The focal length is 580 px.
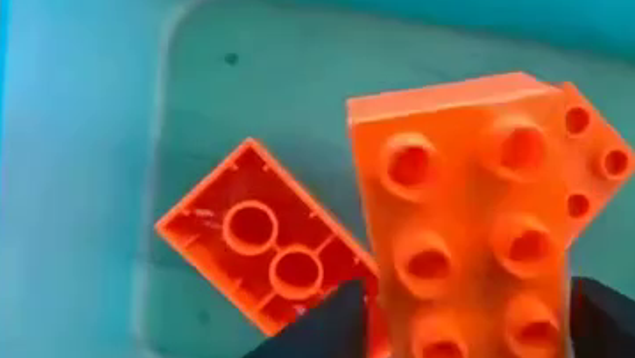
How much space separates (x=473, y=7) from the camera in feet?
0.500

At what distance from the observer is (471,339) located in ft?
0.306

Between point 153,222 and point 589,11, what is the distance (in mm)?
131

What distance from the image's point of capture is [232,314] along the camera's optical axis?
0.173m

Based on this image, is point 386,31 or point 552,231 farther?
point 386,31

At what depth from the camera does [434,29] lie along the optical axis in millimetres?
167

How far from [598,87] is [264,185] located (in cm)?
10.6

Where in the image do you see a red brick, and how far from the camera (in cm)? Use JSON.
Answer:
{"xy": [467, 284], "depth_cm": 9.2}

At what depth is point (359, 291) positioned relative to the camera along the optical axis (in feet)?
0.326

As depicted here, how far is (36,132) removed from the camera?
11.3 cm

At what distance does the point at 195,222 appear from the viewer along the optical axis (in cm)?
14.8

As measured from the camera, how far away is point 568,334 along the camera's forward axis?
0.093 m

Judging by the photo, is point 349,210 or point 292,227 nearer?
point 292,227

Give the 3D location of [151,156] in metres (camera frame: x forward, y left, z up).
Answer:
(0.169, 0.045, 0.006)

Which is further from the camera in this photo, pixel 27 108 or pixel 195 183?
pixel 195 183

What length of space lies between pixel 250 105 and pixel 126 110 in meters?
0.032

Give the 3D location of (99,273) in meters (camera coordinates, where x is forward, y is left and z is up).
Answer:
(0.153, 0.053, -0.024)

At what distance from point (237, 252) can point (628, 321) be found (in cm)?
9.7
